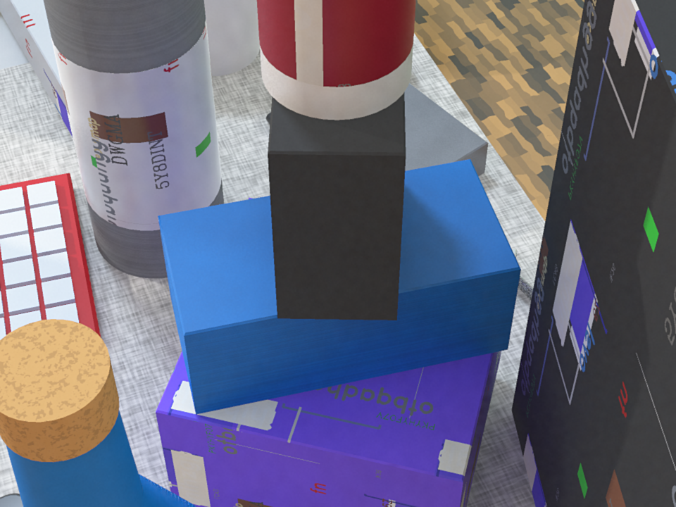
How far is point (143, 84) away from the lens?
1.989 feet

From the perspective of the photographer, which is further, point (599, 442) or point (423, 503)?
point (423, 503)

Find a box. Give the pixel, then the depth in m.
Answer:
(337, 213), 0.449 m

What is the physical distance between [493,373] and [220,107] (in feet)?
0.96

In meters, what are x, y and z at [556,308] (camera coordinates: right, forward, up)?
(0.093, 0.538, -0.023)

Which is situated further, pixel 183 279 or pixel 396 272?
pixel 183 279

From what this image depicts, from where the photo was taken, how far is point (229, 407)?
53.4cm

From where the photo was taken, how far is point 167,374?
66.8 centimetres

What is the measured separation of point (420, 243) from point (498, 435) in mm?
162

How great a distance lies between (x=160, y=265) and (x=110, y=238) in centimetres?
3.1

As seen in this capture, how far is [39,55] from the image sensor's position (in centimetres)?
78.7

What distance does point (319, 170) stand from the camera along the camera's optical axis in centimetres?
43.3

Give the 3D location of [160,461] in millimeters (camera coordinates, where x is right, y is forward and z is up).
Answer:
(-88, 633, -104)

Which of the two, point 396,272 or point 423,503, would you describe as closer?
point 396,272

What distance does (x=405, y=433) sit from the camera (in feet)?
1.73

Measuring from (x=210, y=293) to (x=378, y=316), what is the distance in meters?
0.07

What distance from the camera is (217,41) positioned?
0.80 metres

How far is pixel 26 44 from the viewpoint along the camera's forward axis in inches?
32.23
